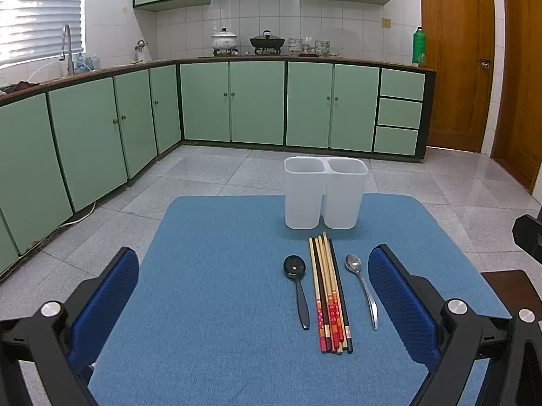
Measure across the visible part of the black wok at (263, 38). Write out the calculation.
Real span ≈ 29.3 cm
Opposite edges: (250, 38), (285, 40)
Span in the image = √((285 − 250)² + (40 − 38)²) = 35 px
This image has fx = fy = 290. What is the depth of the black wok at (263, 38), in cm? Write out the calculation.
Depth = focal length × real span ÷ span in the image = 290 × 29.3 ÷ 35 = 242.8 cm
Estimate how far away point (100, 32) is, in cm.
196.2
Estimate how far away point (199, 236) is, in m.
0.515
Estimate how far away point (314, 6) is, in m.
2.302
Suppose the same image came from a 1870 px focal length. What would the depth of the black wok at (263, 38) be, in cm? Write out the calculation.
Depth = focal length × real span ÷ span in the image = 1870 × 29.3 ÷ 35 = 1565.5 cm
